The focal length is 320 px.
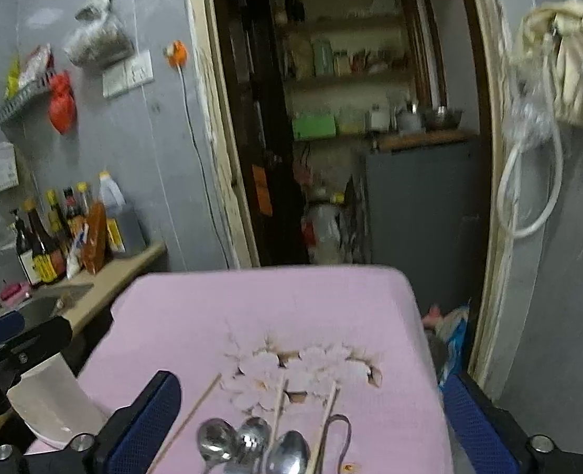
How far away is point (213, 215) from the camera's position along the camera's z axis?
0.847 m

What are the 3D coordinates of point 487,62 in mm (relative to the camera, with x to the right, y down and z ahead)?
(469, -456, 606)

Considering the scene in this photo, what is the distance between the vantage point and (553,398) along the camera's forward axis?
0.548m

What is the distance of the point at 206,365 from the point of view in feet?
1.280

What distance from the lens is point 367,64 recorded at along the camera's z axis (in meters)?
1.759

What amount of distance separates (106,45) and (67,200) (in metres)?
0.487

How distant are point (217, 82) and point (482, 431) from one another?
84.3 cm

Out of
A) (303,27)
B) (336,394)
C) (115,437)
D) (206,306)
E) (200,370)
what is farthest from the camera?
(303,27)

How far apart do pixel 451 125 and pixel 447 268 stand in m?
0.573

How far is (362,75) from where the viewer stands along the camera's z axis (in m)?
1.773

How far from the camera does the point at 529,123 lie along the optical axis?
490 mm

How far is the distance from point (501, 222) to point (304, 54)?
1.672 meters

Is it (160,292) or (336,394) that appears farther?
(160,292)

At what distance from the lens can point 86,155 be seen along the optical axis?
0.829 metres

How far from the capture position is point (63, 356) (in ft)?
1.595

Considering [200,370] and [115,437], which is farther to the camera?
[200,370]

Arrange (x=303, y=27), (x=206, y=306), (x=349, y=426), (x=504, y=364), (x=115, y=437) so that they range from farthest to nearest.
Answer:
(x=303, y=27) → (x=504, y=364) → (x=206, y=306) → (x=349, y=426) → (x=115, y=437)

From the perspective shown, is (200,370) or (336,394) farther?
(200,370)

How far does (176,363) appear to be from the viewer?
0.401 meters

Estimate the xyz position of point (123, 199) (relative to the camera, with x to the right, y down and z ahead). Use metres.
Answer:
(-0.455, -0.115, 0.791)

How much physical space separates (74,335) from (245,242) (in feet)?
1.643

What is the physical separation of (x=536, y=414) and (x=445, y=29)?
5.558 feet

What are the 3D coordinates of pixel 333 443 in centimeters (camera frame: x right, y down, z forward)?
(3.7, 18.6, 24.8)
